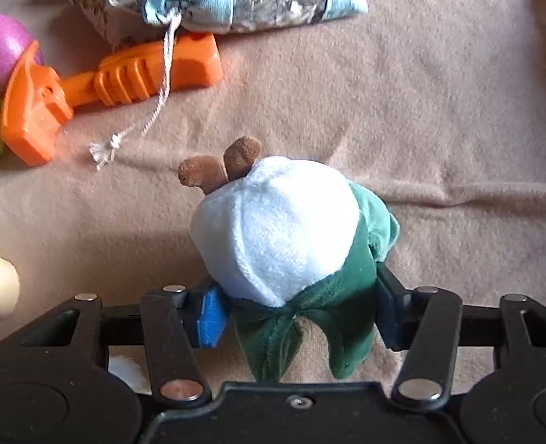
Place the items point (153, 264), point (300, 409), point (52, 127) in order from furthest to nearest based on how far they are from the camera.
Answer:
point (52, 127), point (153, 264), point (300, 409)

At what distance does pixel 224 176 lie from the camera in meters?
0.13

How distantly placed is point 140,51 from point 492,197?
0.21 meters

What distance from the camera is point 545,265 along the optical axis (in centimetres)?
17.0

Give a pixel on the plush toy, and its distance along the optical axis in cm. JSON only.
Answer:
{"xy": [283, 230], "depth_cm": 10.5}

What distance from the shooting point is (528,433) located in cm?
4.3

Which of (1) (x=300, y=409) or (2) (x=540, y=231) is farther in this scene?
(2) (x=540, y=231)

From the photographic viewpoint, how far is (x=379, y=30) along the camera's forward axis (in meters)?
0.23

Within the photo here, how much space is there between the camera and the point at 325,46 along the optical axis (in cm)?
22.8

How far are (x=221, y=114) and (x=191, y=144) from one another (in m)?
0.02

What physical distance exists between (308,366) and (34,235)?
169 millimetres

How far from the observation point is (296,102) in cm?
21.7

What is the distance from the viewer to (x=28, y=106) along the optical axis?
198 millimetres

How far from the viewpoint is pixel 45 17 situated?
275 millimetres

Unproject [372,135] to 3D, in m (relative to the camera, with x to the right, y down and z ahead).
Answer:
(0.053, -0.045, 0.206)

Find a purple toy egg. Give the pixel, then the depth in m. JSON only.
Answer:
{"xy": [4, 45], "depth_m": 0.203}

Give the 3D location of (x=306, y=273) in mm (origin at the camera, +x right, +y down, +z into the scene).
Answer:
(9, 14, 107)

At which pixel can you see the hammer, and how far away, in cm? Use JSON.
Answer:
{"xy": [104, 89], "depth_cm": 21.2}

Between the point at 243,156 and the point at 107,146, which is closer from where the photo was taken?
the point at 243,156

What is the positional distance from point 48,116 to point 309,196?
0.19 meters
